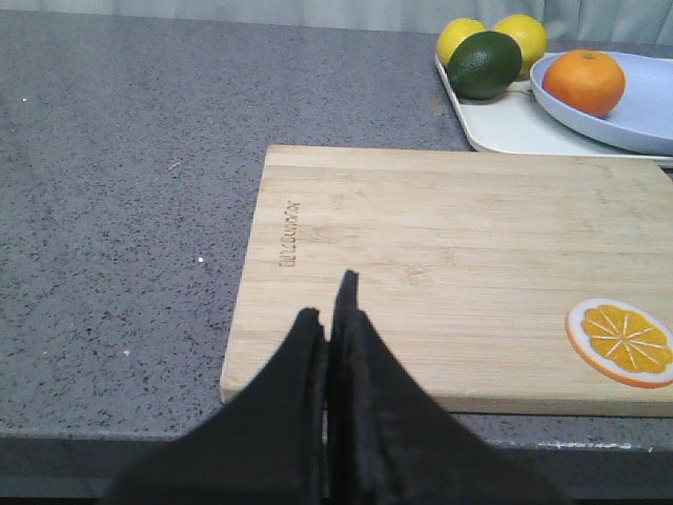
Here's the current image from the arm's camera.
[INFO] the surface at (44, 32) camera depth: 67.6 cm
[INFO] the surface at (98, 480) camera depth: 25.9 cm
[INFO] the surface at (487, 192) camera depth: 39.1 cm
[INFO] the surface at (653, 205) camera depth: 38.9 cm
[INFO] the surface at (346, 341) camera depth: 10.7 cm
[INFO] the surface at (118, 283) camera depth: 31.9 cm
